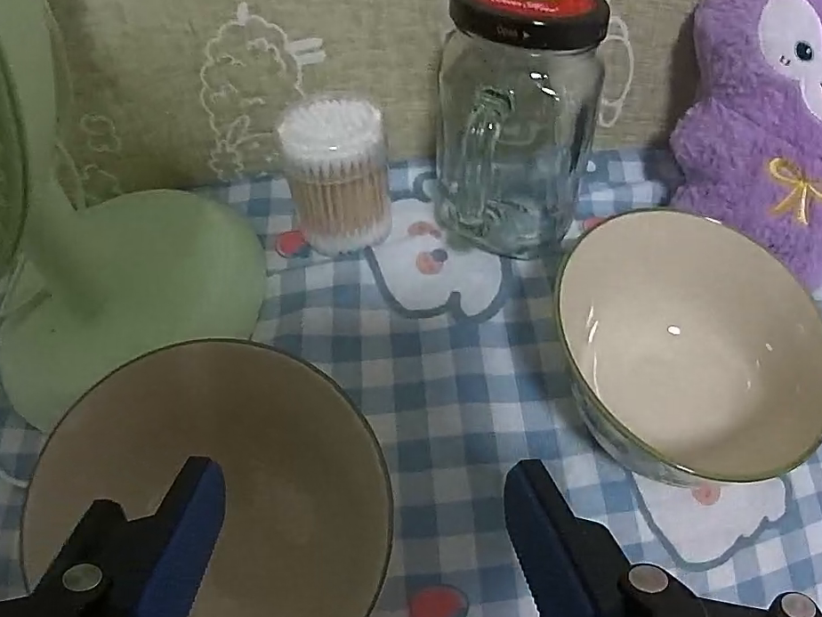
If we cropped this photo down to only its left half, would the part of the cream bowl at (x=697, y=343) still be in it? No.
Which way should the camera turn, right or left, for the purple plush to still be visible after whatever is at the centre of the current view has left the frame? Right.
